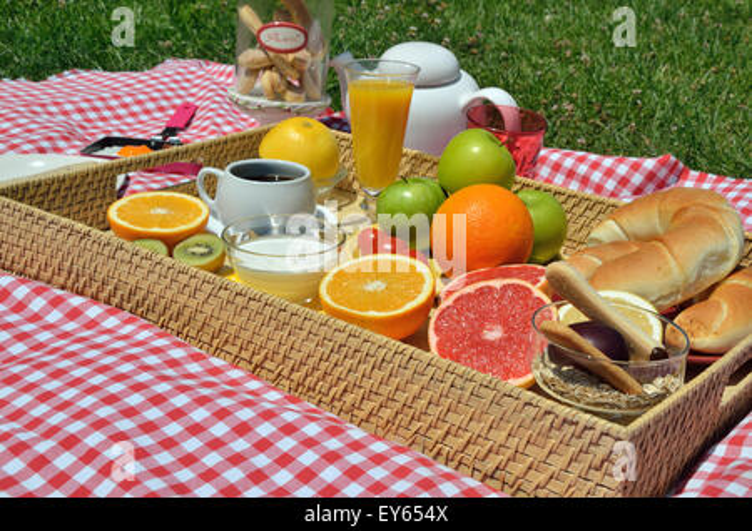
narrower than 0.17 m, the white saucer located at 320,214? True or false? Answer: true
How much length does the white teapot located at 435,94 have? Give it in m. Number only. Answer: 0.21
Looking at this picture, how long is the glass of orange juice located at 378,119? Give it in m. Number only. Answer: 0.16
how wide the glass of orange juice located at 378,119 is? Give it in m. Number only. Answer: 0.06
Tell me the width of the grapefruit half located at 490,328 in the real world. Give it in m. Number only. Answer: 0.11
